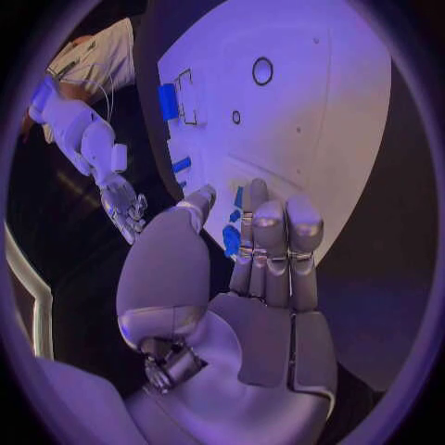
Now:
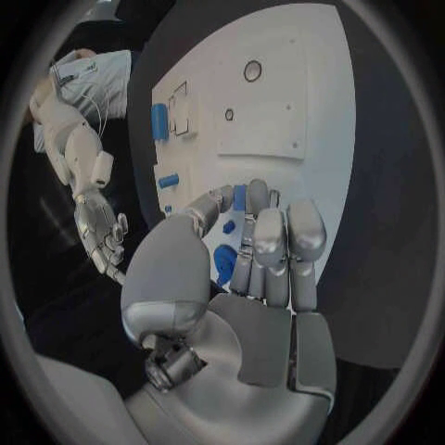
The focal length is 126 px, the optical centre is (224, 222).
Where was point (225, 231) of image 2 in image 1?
[231, 219]
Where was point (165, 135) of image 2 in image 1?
[176, 116]
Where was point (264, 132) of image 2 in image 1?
[270, 147]
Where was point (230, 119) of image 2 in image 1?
[237, 122]
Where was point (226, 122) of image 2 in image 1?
[233, 124]
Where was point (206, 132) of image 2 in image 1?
[215, 126]
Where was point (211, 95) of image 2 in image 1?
[218, 87]
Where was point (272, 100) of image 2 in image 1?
[282, 114]
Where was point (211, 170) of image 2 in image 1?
[221, 164]
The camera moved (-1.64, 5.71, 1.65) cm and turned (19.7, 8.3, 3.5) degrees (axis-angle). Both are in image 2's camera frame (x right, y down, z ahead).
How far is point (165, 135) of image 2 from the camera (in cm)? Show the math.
In image 1: (176, 116)
Lens distortion: too large to triangulate
Estimated depth: about 21.2 cm
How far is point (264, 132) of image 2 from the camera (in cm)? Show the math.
In image 1: (270, 147)
Lens distortion: too large to triangulate
Estimated depth: about 11.7 cm
